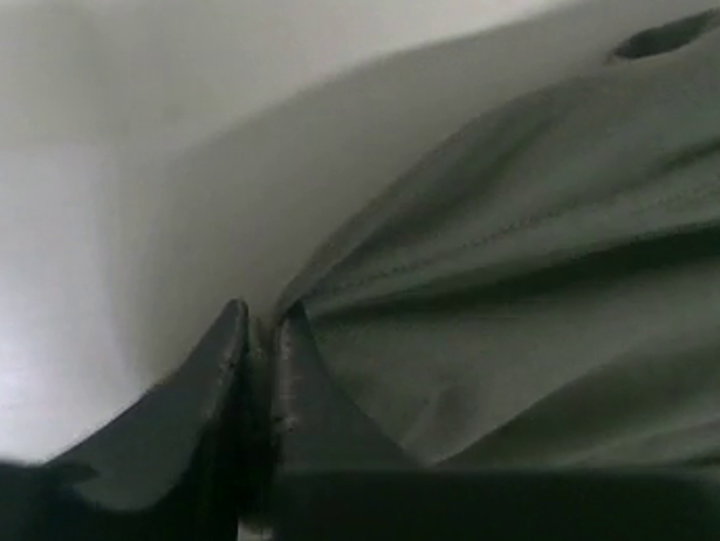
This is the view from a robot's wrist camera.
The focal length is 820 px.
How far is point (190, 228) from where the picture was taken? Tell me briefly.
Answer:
From the lens, point (190, 228) is about 195 mm away.
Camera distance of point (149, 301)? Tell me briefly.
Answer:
The distance from the camera to point (149, 301) is 197 mm.
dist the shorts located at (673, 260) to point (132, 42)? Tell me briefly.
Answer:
The shorts located at (673, 260) and point (132, 42) are 151 mm apart.
